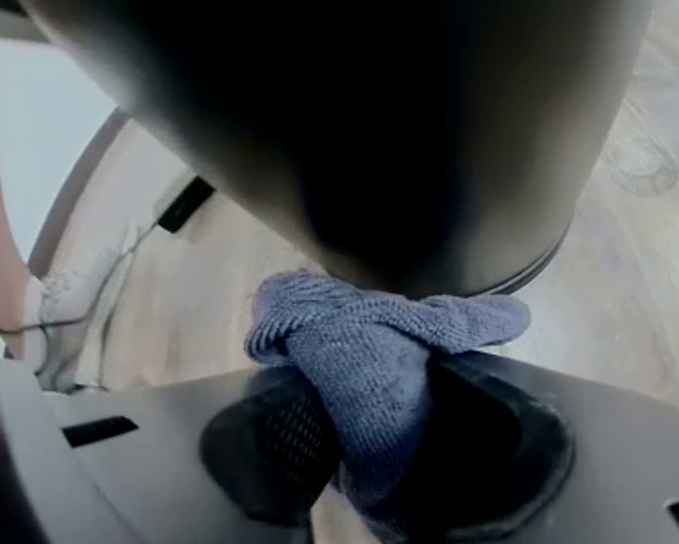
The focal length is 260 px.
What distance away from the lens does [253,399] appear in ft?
0.24

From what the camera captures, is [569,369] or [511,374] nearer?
[511,374]

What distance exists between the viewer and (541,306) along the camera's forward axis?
0.13 meters

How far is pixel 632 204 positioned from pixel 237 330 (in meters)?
0.32

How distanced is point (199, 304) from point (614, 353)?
1.107 feet

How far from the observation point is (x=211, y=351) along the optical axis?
0.24 meters

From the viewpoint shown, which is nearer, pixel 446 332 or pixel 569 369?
pixel 446 332

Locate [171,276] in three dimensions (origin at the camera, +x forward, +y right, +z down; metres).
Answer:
(0.310, -0.203, 0.012)

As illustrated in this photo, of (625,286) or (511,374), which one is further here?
(625,286)

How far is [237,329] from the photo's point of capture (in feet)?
0.77

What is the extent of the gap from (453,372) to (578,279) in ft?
0.38

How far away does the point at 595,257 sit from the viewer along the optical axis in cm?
12.0

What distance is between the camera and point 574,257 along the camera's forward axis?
127 mm

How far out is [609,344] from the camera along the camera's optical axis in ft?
0.35

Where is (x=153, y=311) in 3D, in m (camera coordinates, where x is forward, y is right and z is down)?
(0.305, -0.224, 0.054)

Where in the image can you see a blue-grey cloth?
[379, 358]

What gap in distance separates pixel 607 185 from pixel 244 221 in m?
0.33

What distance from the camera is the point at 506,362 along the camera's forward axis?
81 millimetres
